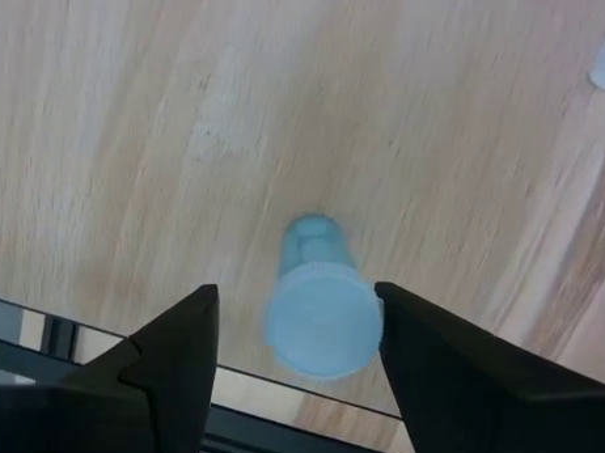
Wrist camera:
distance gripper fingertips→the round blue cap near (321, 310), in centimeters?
That's about 1.9 cm.
